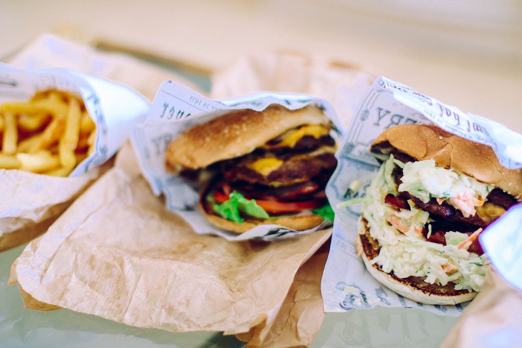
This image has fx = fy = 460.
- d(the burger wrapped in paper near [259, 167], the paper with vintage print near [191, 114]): 6 centimeters
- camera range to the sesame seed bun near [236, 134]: 31 centimeters
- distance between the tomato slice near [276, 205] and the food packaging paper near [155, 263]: 9 centimeters
